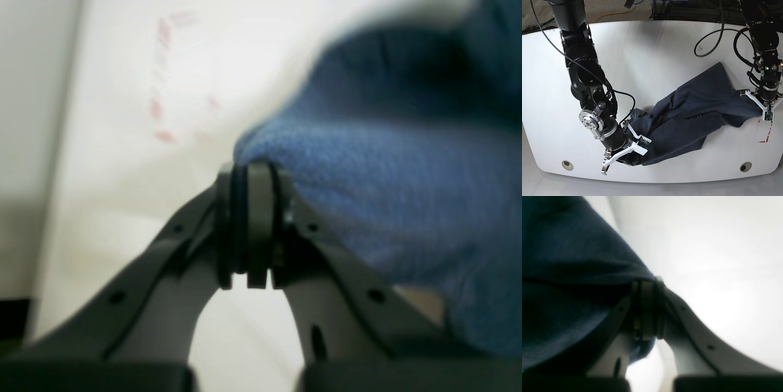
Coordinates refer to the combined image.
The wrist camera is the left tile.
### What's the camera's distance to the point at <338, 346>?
~0.066 meters

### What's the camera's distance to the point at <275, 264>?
~0.098 meters

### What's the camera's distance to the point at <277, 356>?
~0.263 meters

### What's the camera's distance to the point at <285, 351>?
~0.261 meters

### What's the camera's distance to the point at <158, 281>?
~0.065 meters

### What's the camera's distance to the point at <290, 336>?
~0.263 meters

